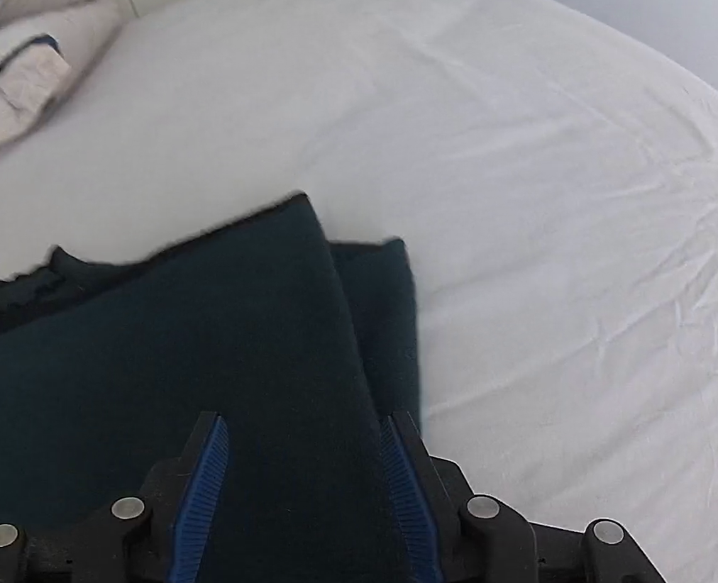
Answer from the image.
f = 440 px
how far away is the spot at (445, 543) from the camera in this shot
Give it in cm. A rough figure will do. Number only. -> 7
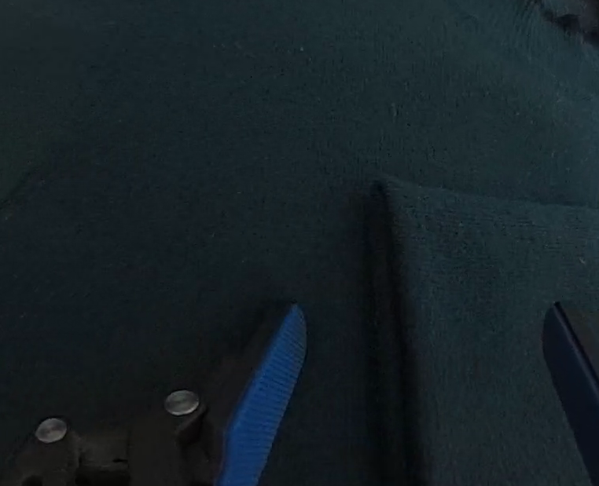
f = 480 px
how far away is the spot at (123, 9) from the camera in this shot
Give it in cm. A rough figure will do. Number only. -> 13
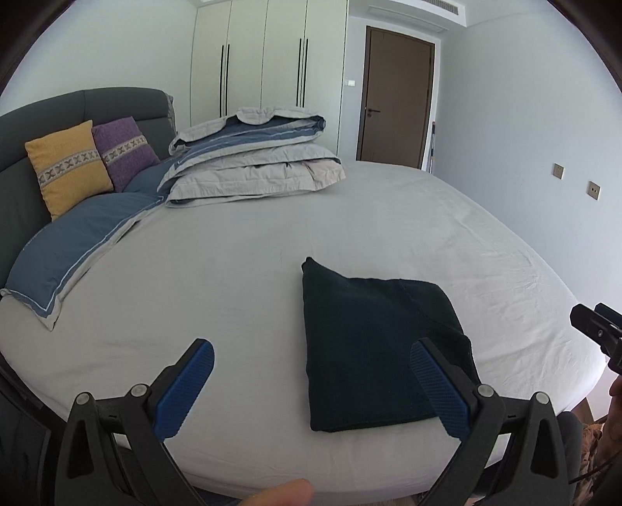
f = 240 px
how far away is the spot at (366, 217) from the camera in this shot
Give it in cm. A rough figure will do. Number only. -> 71
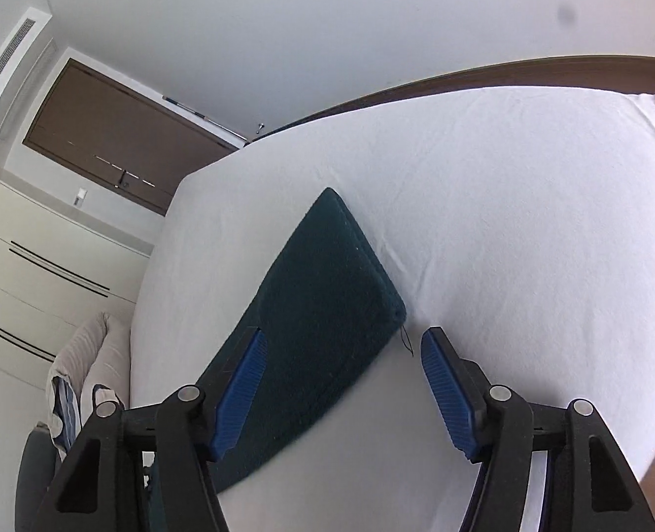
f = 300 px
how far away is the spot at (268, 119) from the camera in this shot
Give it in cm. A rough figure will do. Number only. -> 184
